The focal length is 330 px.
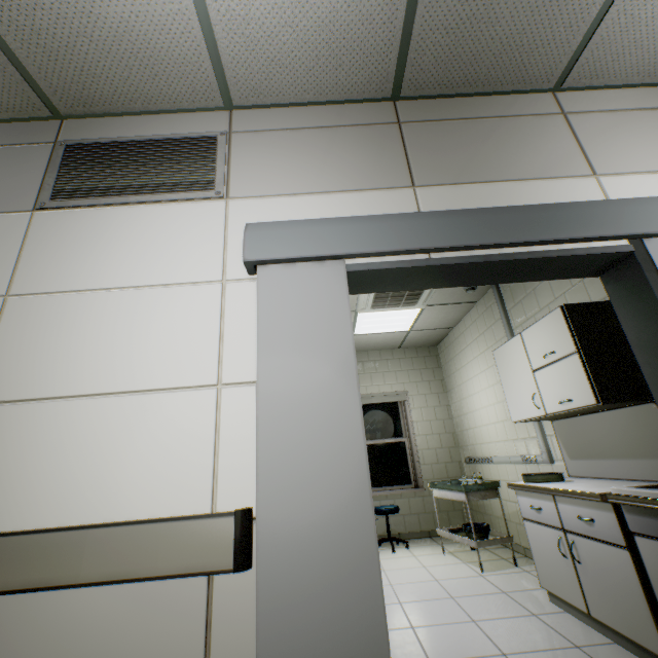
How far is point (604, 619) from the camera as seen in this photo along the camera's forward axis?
224cm

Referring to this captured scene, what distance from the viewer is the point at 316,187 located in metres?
1.77

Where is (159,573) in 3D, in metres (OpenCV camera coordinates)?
(-0.56, 0.80, 1.08)

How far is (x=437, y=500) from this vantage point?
18.6 feet

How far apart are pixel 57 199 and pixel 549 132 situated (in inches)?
109

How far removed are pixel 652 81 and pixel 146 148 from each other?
308 cm

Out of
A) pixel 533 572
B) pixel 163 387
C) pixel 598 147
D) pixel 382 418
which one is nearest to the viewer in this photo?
pixel 163 387

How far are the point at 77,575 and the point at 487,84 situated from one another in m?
3.02

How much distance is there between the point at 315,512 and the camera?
1.12 meters

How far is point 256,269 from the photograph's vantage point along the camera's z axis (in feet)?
5.06

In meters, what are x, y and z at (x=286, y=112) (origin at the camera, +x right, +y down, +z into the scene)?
(-0.26, -1.31, 2.00)

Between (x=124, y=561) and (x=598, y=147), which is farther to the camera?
(x=598, y=147)

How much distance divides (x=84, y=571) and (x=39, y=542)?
7.6 inches

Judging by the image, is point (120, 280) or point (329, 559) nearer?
point (329, 559)

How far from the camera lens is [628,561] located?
202 centimetres

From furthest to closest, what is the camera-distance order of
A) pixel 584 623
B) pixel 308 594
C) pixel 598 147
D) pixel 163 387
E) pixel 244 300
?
pixel 584 623 → pixel 598 147 → pixel 244 300 → pixel 163 387 → pixel 308 594

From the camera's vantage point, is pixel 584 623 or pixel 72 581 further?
pixel 584 623

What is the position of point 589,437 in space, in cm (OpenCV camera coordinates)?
(235, 98, 297)

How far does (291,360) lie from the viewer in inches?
52.0

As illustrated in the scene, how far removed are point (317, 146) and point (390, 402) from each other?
536 centimetres

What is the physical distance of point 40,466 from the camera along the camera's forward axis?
1255 millimetres

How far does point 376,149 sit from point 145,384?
67.1 inches

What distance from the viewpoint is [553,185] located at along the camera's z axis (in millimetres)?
1775
